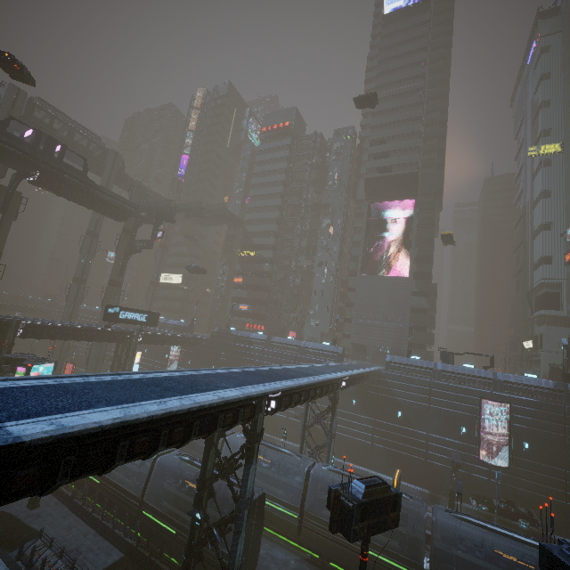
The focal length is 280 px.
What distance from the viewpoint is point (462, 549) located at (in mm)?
17141

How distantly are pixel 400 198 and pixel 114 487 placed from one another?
55305 millimetres

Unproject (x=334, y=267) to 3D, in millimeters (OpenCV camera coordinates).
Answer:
(9815, -3449, 56594)

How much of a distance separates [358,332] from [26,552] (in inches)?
1746

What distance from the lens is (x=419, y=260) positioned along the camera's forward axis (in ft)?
169

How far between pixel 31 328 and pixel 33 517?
1822cm

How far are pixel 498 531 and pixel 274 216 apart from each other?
56.1 m

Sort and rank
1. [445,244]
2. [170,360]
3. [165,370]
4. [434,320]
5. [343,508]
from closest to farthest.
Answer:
[343,508] → [165,370] → [445,244] → [434,320] → [170,360]

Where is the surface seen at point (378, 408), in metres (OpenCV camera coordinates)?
(11.85, 15.70, 36.28)

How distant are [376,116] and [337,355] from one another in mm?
46208

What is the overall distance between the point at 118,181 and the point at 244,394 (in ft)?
217

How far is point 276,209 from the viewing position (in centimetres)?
6297

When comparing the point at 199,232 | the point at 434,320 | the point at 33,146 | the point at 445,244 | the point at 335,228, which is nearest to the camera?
the point at 33,146

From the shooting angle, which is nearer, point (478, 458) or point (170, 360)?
point (478, 458)

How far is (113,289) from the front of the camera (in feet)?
154

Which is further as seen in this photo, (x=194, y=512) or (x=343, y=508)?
(x=194, y=512)

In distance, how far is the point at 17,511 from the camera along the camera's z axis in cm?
1959

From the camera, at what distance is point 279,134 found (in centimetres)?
6706

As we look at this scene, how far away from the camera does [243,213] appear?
70625 mm

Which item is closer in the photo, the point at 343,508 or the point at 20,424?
the point at 20,424

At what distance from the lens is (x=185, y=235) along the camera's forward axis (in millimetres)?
68875

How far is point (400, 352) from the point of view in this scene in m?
46.5

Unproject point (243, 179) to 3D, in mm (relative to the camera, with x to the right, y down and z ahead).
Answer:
(-10354, -26385, 71250)
